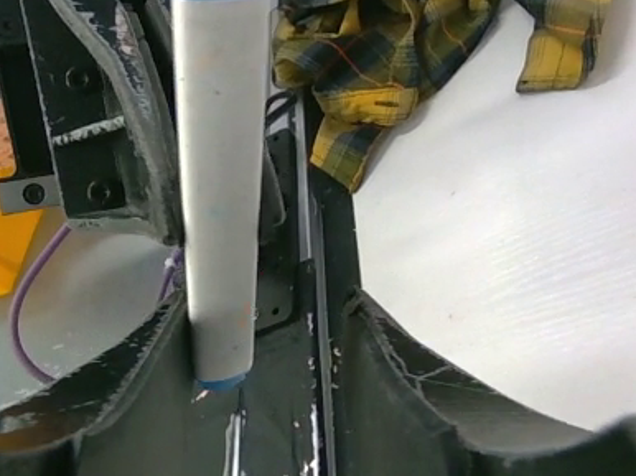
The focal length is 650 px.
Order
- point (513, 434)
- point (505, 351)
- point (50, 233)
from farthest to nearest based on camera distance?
point (50, 233), point (505, 351), point (513, 434)

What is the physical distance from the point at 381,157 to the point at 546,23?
0.485 feet

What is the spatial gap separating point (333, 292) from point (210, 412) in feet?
0.41

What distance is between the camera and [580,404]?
0.33 meters

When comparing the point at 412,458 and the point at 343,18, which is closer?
the point at 412,458

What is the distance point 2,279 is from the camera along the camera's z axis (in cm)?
73.0

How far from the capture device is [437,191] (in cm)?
45.5

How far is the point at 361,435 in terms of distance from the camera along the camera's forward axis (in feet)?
0.38

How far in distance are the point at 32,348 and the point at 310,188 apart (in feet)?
1.16

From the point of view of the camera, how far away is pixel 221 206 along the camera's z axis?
103 mm

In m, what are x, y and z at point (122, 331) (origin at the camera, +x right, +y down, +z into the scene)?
(-0.178, 0.085, 0.577)

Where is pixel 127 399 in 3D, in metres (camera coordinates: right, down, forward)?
(-0.025, 0.021, 0.083)

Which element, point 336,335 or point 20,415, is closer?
point 20,415

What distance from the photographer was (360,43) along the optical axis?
53.0 centimetres

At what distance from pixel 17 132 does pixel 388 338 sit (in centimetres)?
12.4

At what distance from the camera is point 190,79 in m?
0.09

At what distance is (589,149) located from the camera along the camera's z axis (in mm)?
403

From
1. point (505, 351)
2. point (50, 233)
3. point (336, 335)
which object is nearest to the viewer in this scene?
point (505, 351)

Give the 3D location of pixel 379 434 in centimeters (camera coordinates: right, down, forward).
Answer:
(0.9, 2.8, 9.4)

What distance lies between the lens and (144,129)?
0.388ft

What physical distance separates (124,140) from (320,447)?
0.979 ft

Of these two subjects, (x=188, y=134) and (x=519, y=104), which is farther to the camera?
(x=519, y=104)

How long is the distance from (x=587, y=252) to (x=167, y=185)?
1.028 feet
